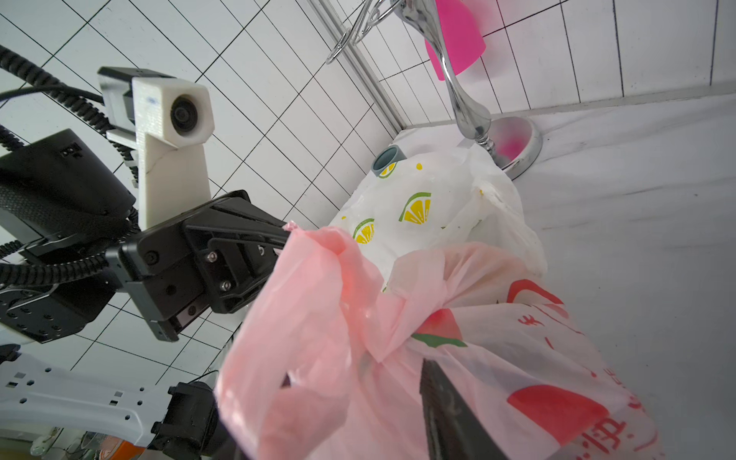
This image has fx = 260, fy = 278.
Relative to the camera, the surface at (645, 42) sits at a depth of 32.1 cm.
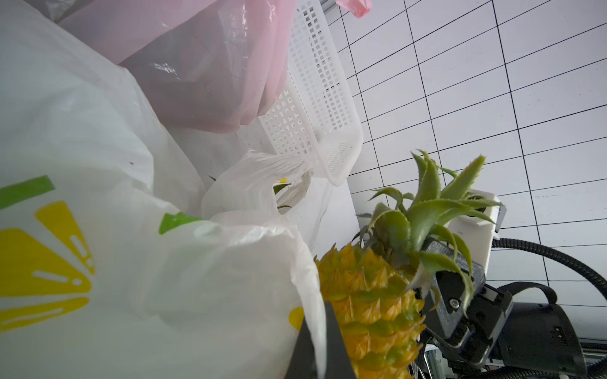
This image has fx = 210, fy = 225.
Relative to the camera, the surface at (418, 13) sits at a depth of 54.0 cm.
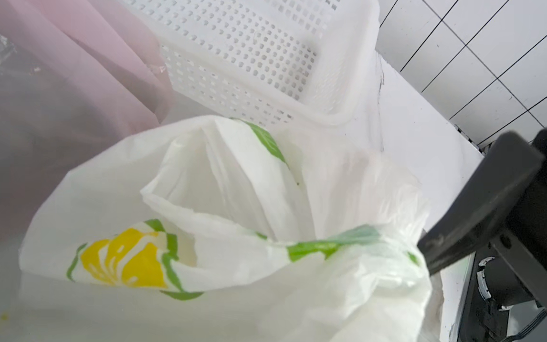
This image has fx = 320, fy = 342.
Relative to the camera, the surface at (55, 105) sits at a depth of 23.8 cm.
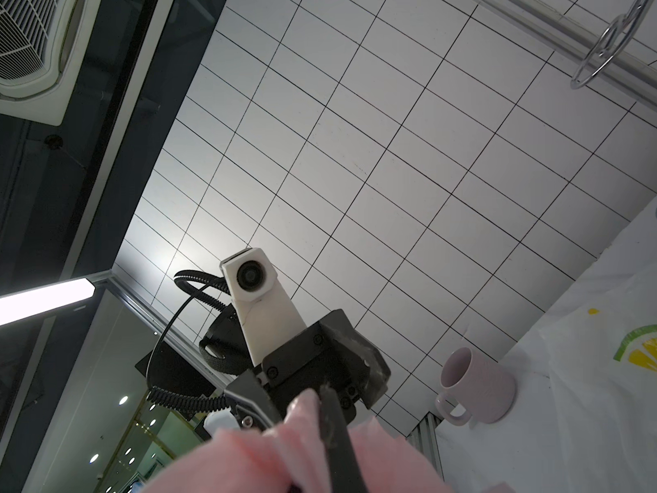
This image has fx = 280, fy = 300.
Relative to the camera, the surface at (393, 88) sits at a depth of 60.6 cm.
